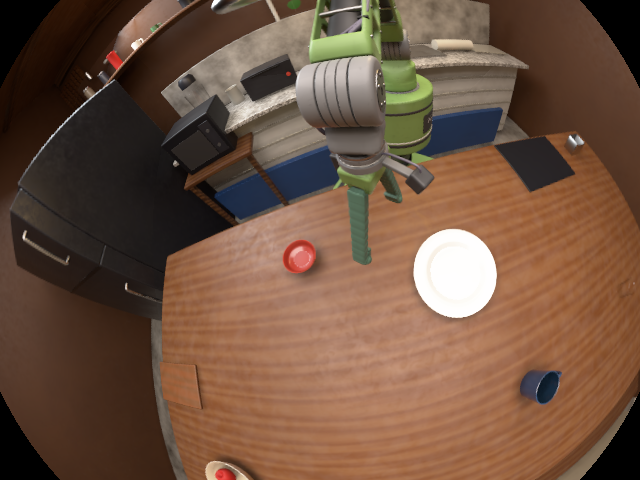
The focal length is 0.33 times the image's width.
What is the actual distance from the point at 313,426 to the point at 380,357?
310 mm

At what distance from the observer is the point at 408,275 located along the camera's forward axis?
0.604 metres

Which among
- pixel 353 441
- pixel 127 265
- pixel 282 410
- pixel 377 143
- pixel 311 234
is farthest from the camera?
pixel 127 265

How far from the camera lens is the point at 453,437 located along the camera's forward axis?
337 millimetres

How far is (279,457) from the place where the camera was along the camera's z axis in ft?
1.445

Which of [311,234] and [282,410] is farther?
[311,234]

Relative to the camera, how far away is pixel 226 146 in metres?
1.305

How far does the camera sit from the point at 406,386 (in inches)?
18.33

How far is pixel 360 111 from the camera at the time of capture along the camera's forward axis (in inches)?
6.31

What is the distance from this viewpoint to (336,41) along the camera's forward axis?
142 millimetres

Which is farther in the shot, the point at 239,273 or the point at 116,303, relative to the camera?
the point at 116,303

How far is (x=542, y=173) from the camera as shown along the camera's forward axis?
1.773 ft

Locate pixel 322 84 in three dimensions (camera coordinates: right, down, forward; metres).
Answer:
(0.002, -0.136, 0.153)

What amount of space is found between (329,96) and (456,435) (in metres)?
0.813

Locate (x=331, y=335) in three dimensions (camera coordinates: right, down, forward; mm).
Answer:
(35, 287, 598)

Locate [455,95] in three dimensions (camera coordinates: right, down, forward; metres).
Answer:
(1.184, -1.263, 1.295)

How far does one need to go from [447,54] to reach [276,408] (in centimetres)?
236.8

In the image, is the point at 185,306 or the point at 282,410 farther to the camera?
the point at 185,306

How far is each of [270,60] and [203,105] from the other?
0.605 m

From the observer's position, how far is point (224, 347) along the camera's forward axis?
67.8 cm

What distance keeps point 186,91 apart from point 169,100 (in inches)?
7.62

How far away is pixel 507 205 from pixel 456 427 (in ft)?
2.514

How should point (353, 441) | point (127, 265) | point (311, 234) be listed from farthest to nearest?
point (127, 265), point (311, 234), point (353, 441)
